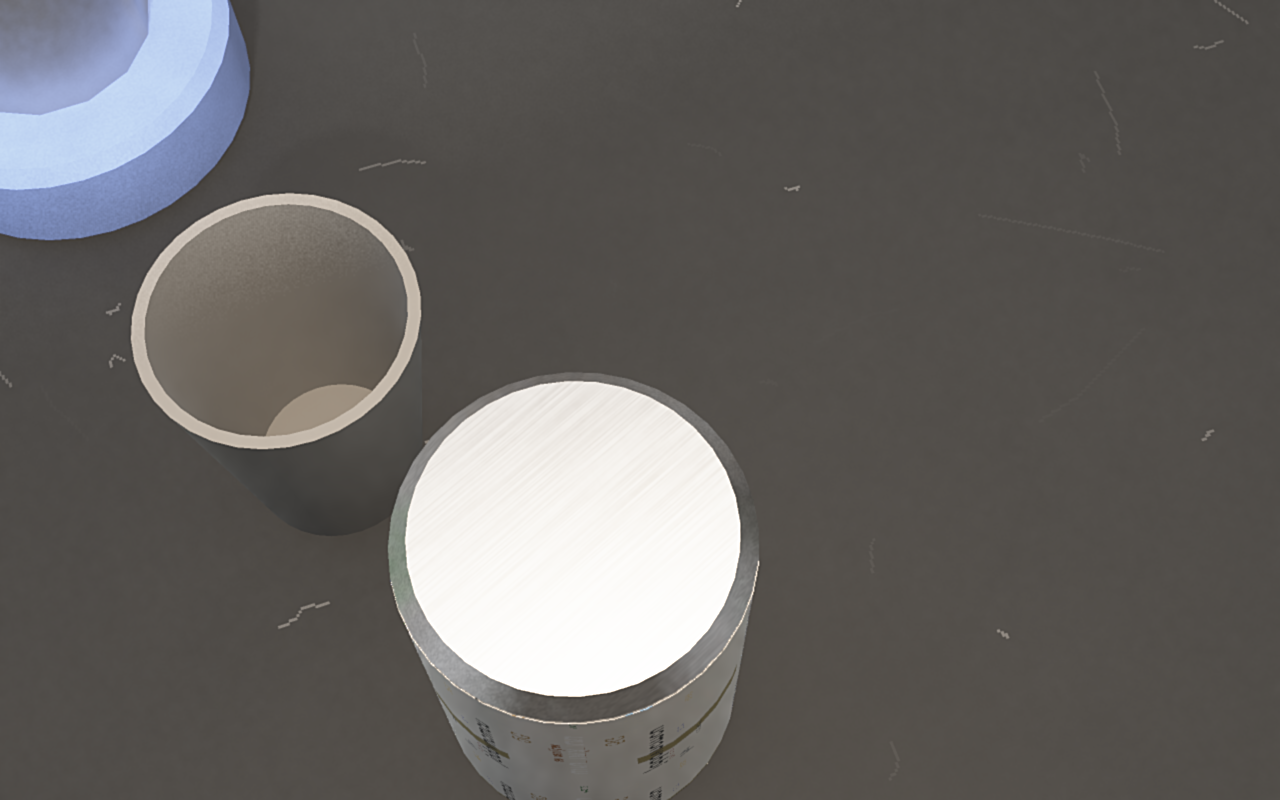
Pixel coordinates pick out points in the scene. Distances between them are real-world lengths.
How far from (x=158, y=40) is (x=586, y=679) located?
0.836 ft

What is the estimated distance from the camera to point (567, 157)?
488 mm

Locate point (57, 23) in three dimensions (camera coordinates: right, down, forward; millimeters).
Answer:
(-153, -99, 427)

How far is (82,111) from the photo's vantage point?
45.4 cm

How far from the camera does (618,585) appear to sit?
0.315m

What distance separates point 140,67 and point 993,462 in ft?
0.864

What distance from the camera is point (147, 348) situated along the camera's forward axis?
0.370m

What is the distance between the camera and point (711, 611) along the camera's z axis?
31.3cm

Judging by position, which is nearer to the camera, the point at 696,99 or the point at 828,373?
the point at 828,373

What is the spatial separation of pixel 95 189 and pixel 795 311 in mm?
200

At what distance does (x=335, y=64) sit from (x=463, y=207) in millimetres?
67

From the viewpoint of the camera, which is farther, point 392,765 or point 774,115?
point 774,115

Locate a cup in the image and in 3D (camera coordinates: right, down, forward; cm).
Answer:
(290, 355), at (-9.4, -1.2, 43.5)

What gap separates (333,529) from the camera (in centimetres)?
43.0

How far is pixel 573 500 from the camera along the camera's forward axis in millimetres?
323

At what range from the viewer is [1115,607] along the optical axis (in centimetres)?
42.7

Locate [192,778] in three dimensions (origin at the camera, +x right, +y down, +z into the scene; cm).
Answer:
(-11.3, 9.5, 40.9)

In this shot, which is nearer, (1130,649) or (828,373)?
(1130,649)
